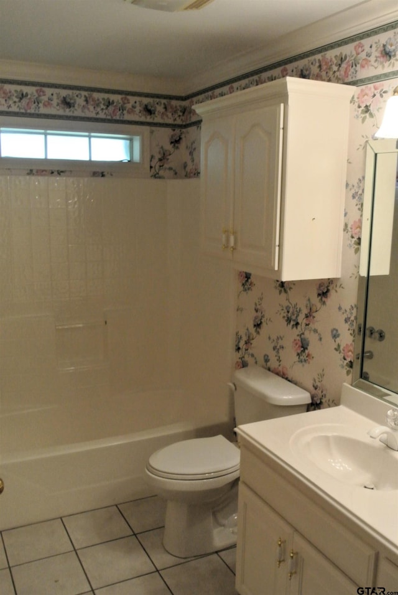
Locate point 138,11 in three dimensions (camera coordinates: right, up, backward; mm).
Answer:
(-231, 1101, -2080)

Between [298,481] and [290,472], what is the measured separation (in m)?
0.04

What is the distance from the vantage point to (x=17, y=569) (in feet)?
7.72

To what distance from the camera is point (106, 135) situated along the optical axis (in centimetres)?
331

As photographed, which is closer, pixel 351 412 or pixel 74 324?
pixel 351 412

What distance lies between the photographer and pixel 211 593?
2.23 m

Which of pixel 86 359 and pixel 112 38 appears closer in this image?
pixel 112 38

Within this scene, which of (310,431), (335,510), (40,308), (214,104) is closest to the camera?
(335,510)

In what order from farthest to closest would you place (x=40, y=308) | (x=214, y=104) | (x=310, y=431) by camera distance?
(x=40, y=308) > (x=214, y=104) > (x=310, y=431)

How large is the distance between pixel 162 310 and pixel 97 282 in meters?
0.49

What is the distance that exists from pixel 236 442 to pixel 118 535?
721 millimetres

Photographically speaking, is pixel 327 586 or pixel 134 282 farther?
pixel 134 282

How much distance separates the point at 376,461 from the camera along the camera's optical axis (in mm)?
1815

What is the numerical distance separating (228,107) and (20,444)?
2245 millimetres

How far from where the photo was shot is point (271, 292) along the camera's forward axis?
104 inches

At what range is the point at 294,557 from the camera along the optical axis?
5.58 feet

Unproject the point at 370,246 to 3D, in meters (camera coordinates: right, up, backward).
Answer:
(0.65, 0.19, -2.05)

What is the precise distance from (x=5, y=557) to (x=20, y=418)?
0.93 meters

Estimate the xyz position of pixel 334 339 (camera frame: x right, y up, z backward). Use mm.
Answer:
(562, -174, -2232)

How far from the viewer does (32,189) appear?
3.10 metres

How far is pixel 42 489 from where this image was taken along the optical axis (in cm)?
268

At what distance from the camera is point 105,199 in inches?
129

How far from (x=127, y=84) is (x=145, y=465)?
2.19 m
